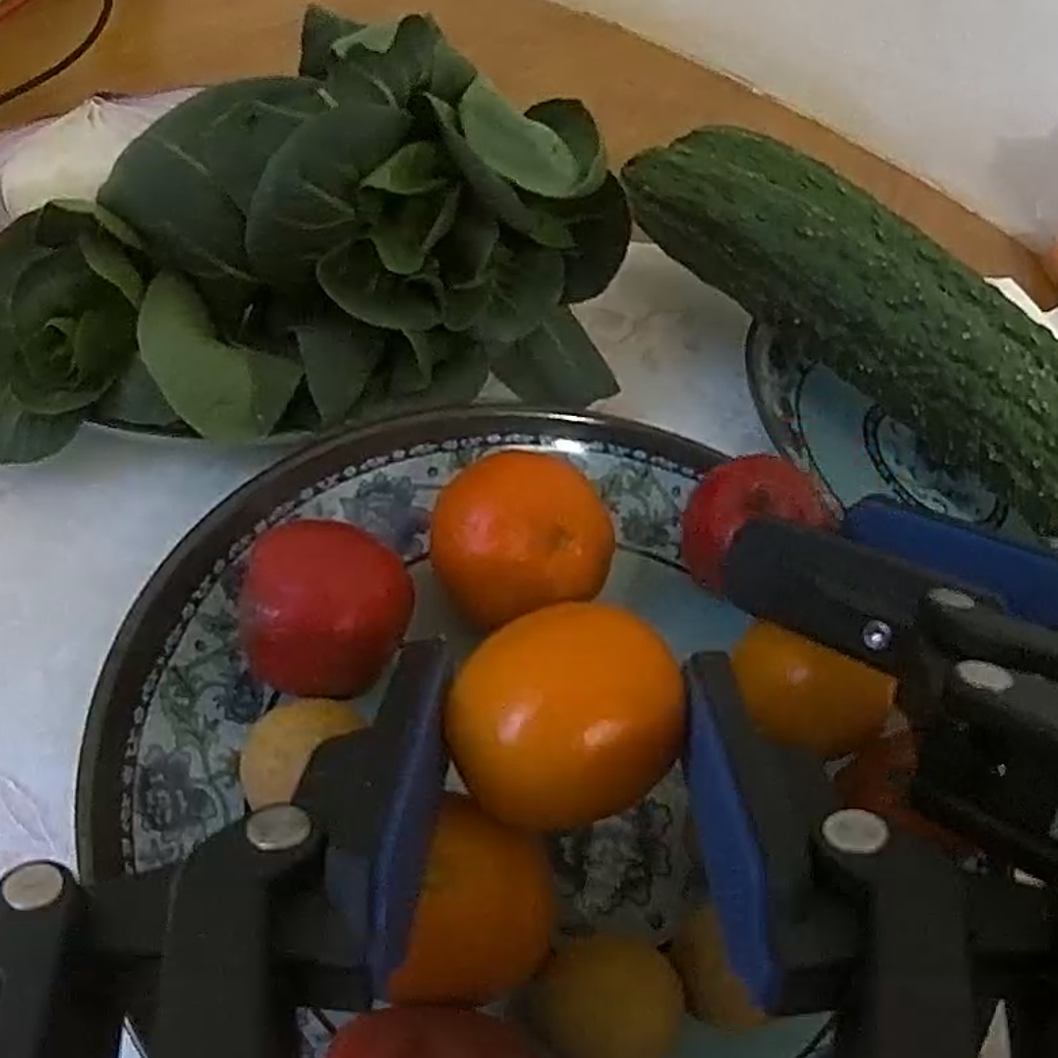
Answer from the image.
Operator: For this image, determine the depth of the dark patterned plate. Round it.
Robot: 11 centimeters.
Operator: For this image, determine the depth of the orange. Round it.
Robot: 10 centimeters.
Operator: I'd like to know the width of the orange. Round it.
Robot: 3 centimeters.
